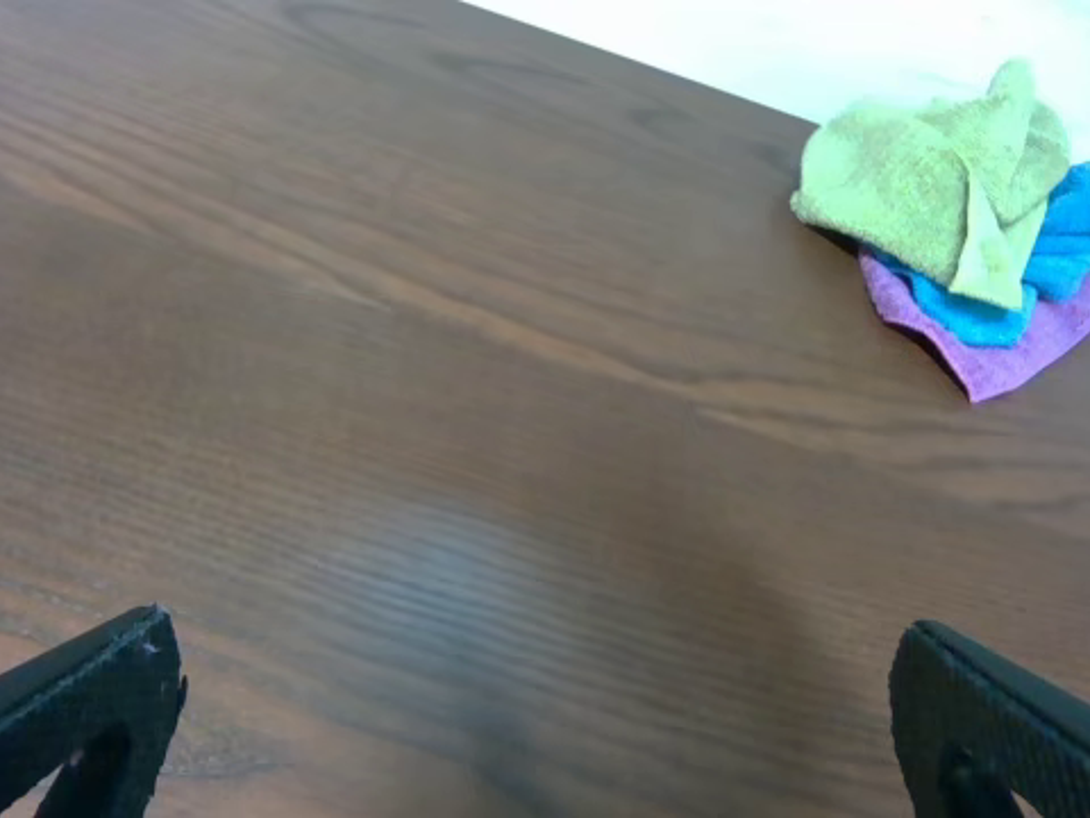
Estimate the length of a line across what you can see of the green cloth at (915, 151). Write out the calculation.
Actual size ≈ 12.6 cm
Opposite edges: (830, 122), (1045, 196)
Size in pixels = √((1045 - 830)² + (196 - 122)²) = 227 px
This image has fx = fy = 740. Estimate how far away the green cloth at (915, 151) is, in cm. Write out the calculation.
Depth = focal length × actual size / size in pixels = 740 × 12.6 / 227 = 41.1 cm
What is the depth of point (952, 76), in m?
0.535
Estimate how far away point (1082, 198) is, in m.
0.420
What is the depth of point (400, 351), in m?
0.305
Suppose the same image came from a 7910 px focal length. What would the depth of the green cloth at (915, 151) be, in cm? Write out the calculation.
Depth = focal length × actual size / size in pixels = 7910 × 12.6 / 227 = 439.1 cm
